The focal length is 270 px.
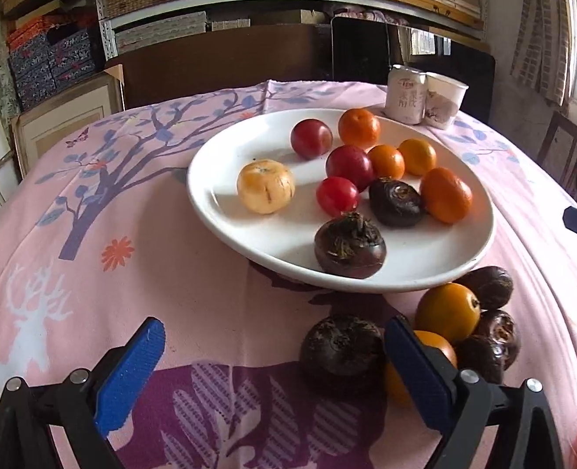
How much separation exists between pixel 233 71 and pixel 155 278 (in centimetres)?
103.3

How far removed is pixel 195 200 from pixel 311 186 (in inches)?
4.07

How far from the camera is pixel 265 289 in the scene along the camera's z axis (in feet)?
0.525

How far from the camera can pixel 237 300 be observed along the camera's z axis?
0.508 feet

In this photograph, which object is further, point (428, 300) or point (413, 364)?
point (428, 300)

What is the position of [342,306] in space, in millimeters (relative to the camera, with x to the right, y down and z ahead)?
(32, 42, 152)

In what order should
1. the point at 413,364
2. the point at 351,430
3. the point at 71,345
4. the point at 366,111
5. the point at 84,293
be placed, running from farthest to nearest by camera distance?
the point at 366,111
the point at 84,293
the point at 71,345
the point at 351,430
the point at 413,364

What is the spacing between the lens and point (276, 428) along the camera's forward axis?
0.339ft

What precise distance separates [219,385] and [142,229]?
0.143 meters

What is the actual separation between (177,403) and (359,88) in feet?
1.932

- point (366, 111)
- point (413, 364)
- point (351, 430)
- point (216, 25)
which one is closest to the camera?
point (413, 364)

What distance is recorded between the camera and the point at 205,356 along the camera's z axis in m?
0.129

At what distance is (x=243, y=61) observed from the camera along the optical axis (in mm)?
908

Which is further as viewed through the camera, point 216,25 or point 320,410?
point 216,25

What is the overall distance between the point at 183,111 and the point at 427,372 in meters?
0.479

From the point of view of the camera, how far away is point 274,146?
276mm

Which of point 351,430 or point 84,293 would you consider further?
point 84,293

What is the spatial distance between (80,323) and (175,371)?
0.083 m

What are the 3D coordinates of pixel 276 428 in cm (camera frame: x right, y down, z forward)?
(-0.4, 9.1, 10.3)

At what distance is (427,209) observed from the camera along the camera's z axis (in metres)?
0.189

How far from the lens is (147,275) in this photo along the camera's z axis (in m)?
0.166

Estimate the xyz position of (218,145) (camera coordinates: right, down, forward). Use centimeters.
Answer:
(-6.4, -8.3, 23.7)

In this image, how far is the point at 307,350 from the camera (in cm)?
11.8
